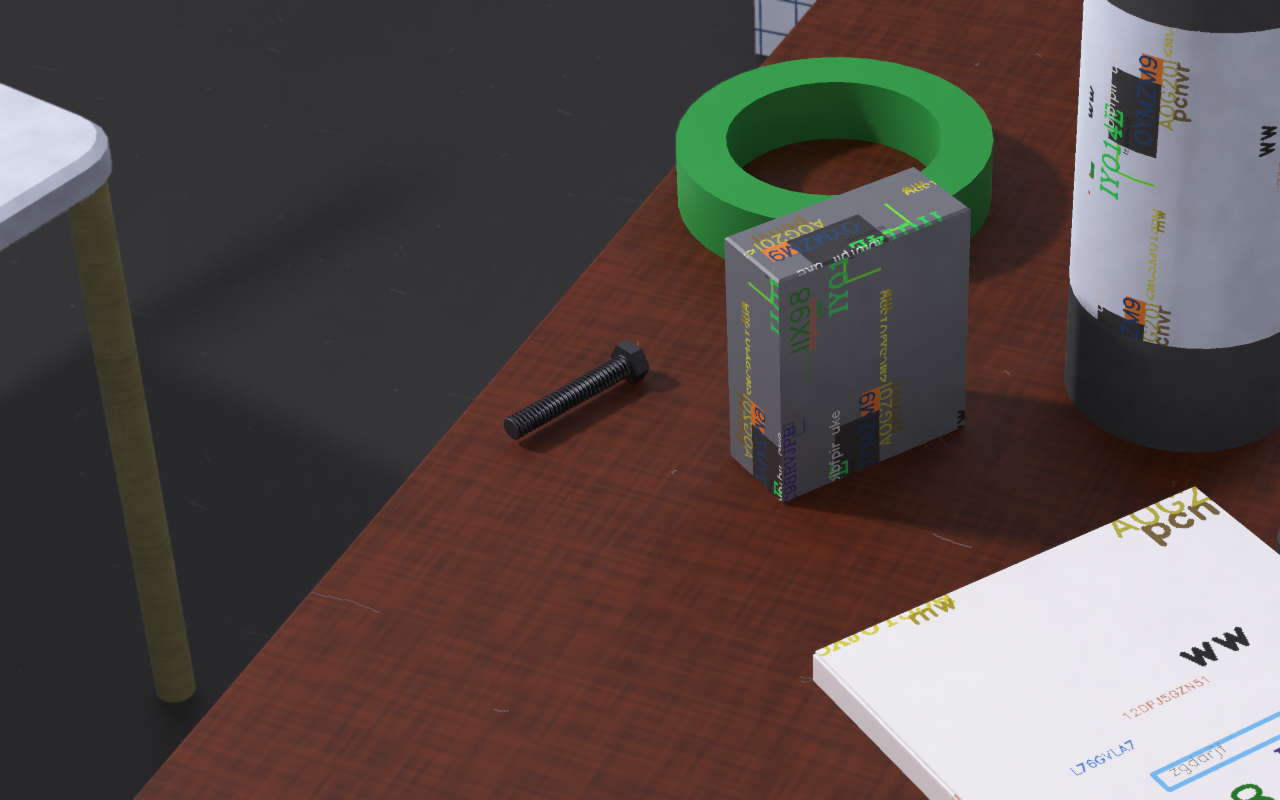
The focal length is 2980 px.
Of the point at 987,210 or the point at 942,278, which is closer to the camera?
the point at 942,278

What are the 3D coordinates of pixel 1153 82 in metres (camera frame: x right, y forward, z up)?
(0.149, 0.863, 0.092)

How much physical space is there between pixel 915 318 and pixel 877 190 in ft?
0.13

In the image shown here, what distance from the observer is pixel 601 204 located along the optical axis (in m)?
2.64

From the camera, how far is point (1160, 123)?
869 millimetres

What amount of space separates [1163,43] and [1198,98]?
2.0 centimetres

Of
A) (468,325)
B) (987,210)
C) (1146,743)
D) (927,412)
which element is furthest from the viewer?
(468,325)

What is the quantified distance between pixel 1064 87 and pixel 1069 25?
47mm

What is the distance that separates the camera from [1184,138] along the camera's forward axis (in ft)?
2.85

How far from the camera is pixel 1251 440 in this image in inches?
36.87

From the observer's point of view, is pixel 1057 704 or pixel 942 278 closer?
pixel 1057 704

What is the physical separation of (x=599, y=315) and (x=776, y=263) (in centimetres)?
14.0

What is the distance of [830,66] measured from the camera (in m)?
1.09

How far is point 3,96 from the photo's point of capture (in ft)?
6.30

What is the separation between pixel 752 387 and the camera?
911 mm

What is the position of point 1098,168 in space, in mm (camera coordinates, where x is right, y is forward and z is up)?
(138, 897, 70)

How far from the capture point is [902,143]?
42.61 inches
